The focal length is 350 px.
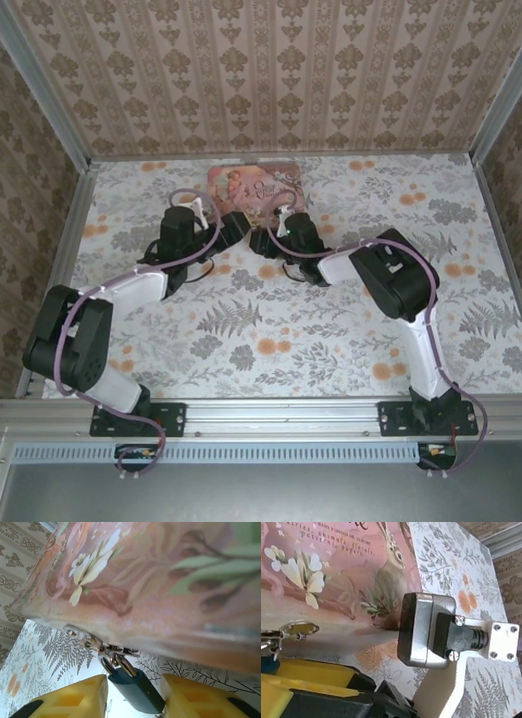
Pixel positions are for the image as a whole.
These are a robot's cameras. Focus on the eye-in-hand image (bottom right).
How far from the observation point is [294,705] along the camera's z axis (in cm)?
15.1

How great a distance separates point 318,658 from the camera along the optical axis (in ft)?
0.914

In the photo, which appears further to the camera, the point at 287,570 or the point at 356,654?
the point at 356,654

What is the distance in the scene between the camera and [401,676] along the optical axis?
1.206 feet

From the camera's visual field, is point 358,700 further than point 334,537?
No

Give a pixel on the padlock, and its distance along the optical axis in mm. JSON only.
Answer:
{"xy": [262, 662], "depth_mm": 192}

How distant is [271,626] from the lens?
6.54 inches

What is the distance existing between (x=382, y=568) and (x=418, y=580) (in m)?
0.046

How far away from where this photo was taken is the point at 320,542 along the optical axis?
0.622 ft

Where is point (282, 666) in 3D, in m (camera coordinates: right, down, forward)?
(-0.066, 0.028, 0.204)

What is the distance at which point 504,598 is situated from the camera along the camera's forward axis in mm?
810

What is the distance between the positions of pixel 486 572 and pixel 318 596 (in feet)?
1.975

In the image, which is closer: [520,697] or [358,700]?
[358,700]

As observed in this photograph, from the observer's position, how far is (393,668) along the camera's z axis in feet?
1.178

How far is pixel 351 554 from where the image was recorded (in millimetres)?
210

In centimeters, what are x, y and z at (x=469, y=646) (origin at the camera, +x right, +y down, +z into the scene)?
(3.9, 1.4, 17.9)

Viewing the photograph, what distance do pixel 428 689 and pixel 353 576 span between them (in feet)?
0.261

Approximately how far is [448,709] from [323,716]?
6.8cm
